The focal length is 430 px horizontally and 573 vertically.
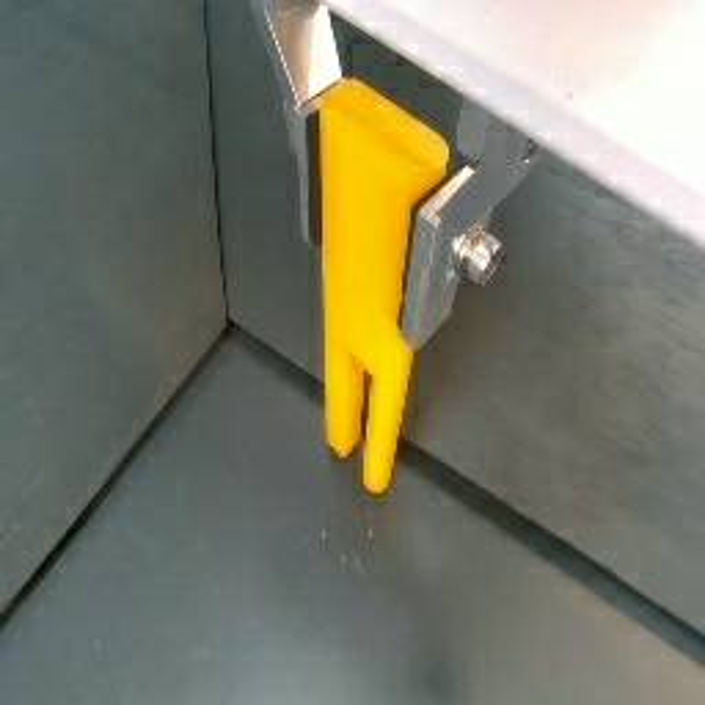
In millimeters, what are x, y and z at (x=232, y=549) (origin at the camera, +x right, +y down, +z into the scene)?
(-57, 74, 220)

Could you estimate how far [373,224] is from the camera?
0.432 ft

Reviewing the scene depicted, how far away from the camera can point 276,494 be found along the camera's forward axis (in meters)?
0.233

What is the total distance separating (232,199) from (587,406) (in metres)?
0.222

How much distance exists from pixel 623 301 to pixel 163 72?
274mm

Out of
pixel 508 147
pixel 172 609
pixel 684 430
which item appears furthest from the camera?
pixel 172 609

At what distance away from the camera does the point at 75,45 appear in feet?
0.779

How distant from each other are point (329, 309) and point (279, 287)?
0.095 metres

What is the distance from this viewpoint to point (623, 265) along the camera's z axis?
0.624ft

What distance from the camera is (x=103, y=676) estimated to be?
0.195 meters

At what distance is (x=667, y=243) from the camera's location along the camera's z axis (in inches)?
7.22

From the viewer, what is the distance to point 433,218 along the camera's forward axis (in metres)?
0.108

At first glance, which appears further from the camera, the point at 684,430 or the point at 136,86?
the point at 136,86

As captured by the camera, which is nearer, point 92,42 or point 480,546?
point 480,546

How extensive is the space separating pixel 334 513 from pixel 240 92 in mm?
204

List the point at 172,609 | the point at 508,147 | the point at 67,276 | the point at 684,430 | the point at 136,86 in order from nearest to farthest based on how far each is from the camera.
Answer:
the point at 508,147
the point at 684,430
the point at 172,609
the point at 67,276
the point at 136,86

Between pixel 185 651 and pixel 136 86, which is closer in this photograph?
pixel 185 651

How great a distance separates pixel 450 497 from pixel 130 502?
0.567ft

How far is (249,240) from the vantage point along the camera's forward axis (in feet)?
0.898

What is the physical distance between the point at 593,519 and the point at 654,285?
0.272ft

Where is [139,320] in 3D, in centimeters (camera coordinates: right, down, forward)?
(-11.8, -1.5, 24.8)

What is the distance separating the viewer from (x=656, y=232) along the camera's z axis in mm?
185

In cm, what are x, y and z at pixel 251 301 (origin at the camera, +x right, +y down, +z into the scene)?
(-5.8, -2.6, 27.4)
